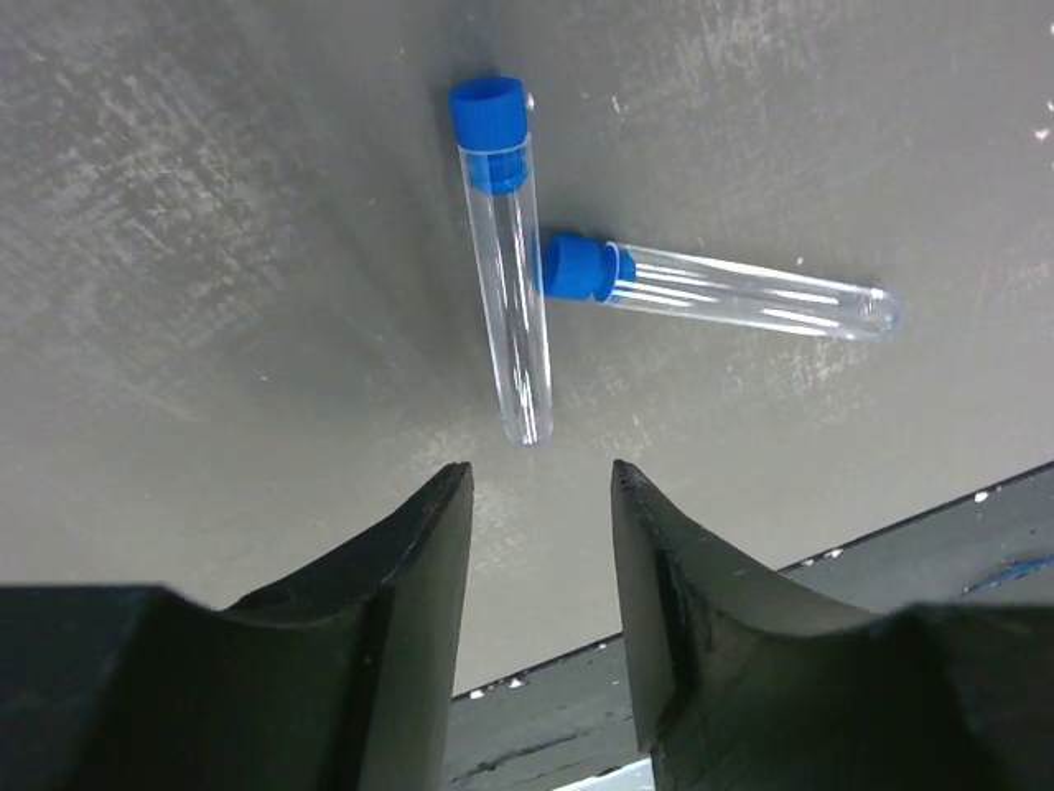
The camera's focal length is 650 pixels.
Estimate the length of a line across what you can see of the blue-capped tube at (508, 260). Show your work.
Real size ≈ 1.2 cm
Endpoints: (477, 264), (538, 258)
Apparent size = √((538 - 477)² + (264 - 258)²) = 61 px
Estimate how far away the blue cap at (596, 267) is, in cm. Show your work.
Real size ≈ 1.9 cm
Endpoints: (542, 267), (634, 267)
Apparent size = 634 - 542 = 92 px
Depth = focal length × real size / apparent size = 650 × 1.9 / 92 = 13.4 cm
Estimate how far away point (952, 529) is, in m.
0.236
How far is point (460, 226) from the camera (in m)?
0.129
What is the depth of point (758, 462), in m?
0.193
